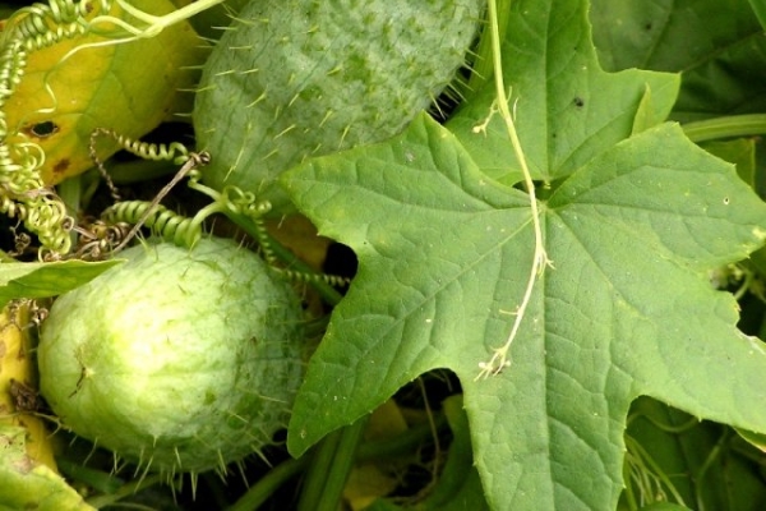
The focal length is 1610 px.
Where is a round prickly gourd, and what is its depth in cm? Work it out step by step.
Location: (176, 357)
Edge pixels: (41, 377), (301, 336)
Apparent size = √((301 - 41)² + (377 - 336)²) = 263 px
Physical size ≈ 3.8 cm
Distance from the camera = focal length × physical size / apparent size = 1610 × 3.8 / 263 = 23.3 cm
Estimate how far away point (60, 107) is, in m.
0.244
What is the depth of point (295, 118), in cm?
23.7
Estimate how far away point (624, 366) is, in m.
0.218
